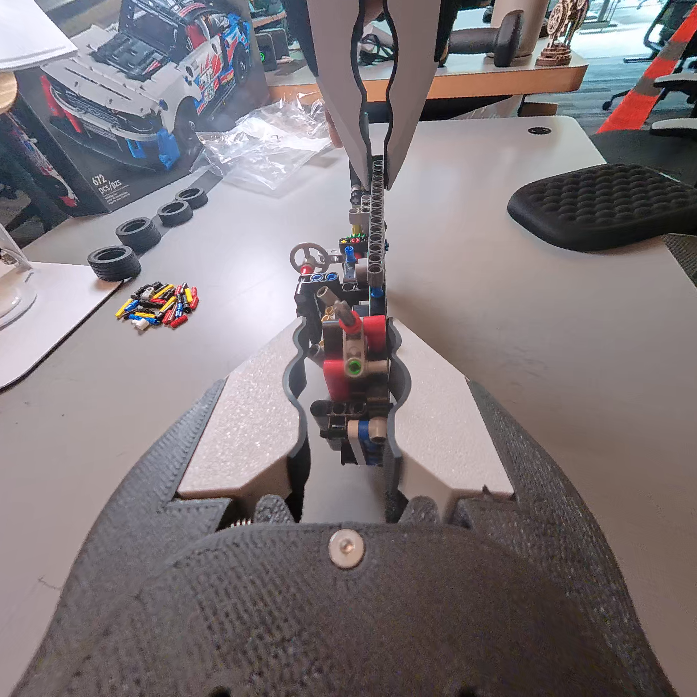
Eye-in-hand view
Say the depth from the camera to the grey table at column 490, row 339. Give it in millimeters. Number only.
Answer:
234
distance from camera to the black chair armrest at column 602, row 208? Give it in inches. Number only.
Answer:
11.7
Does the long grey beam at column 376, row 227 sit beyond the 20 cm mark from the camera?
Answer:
nope
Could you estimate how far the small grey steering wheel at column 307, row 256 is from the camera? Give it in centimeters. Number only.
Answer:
17.2
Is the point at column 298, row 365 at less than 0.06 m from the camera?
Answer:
nope
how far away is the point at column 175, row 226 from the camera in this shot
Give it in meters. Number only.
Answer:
0.401
